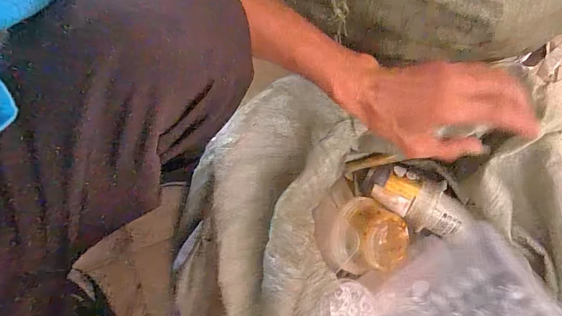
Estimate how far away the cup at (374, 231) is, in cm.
50.5
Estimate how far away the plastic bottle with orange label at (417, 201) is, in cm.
54.8
